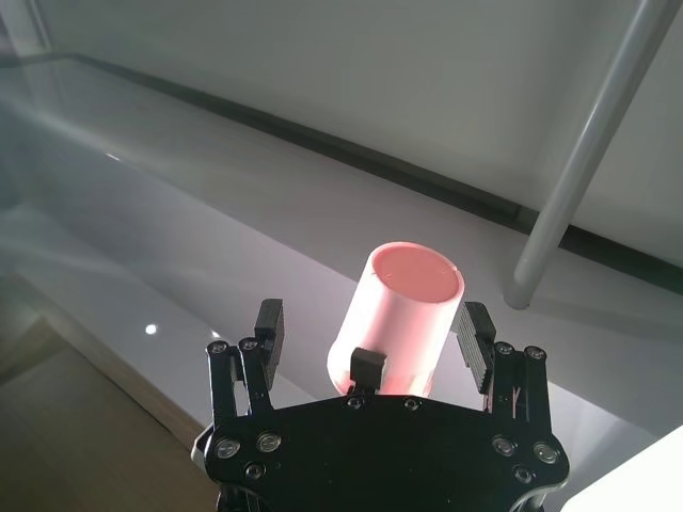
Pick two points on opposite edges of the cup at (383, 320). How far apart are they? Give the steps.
True span ≈ 5.7 cm
Opposite edges: (348, 308), (445, 341)
Span in the image = √((445 - 348)² + (341 - 308)²) = 102 px
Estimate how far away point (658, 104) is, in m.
0.683
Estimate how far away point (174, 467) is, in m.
1.142
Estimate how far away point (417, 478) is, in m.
0.098
